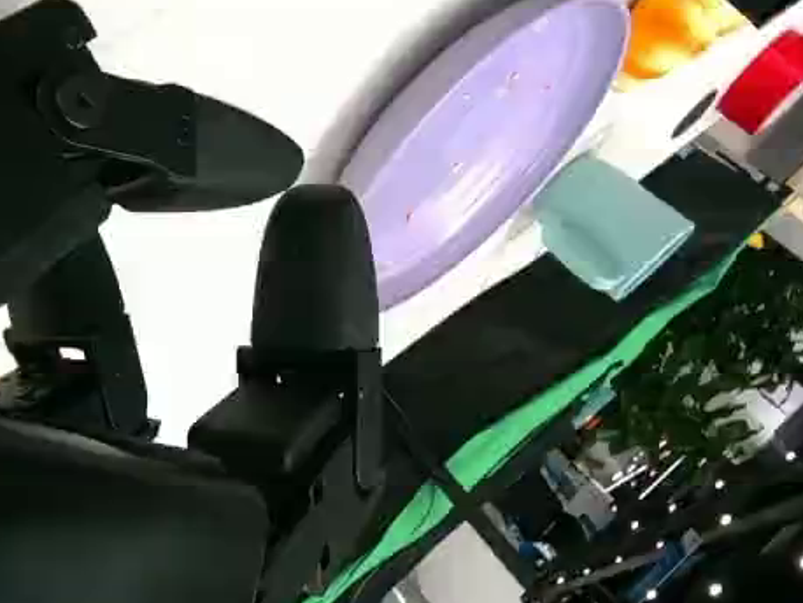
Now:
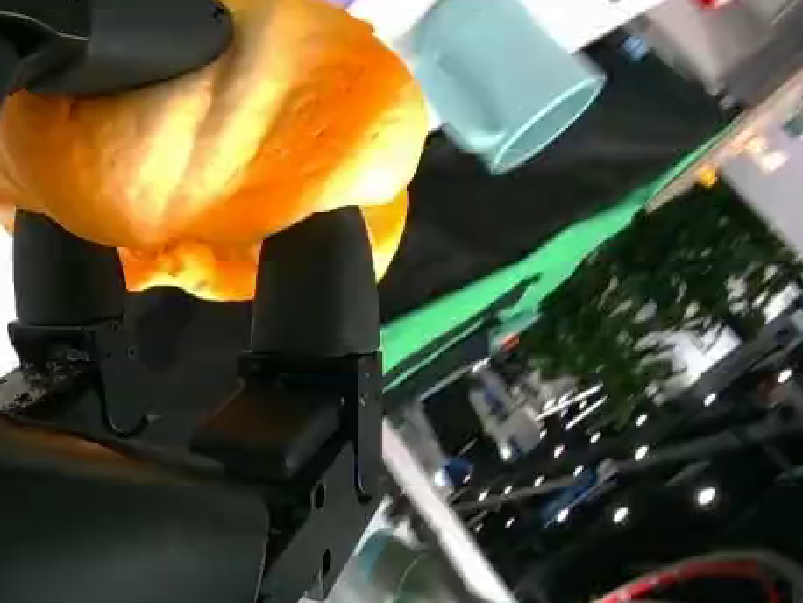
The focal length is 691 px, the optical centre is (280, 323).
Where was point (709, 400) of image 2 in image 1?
[790, 457]
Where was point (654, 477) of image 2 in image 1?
[746, 546]
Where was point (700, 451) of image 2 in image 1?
[790, 513]
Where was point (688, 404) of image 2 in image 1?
[768, 463]
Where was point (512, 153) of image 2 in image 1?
[628, 290]
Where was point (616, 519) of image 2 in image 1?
[712, 595]
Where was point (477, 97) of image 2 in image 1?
[598, 249]
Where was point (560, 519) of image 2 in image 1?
[650, 599]
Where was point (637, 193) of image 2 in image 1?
[705, 279]
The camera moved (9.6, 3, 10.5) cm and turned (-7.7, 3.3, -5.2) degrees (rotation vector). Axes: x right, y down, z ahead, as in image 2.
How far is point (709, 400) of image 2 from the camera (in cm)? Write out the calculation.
Match in image 1: (790, 457)
Lens distortion: too large to triangulate
Depth ≈ 445.4 cm
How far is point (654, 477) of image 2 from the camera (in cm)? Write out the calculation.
Match in image 1: (746, 546)
Lens distortion: small
Corrected for the turn = (746, 546) rotated by (7.7, -3.3, 5.2) degrees = (659, 478)
Disparity in x = 659 − 654 = 5 px, too small to triangulate
Depth ≈ 463.0 cm
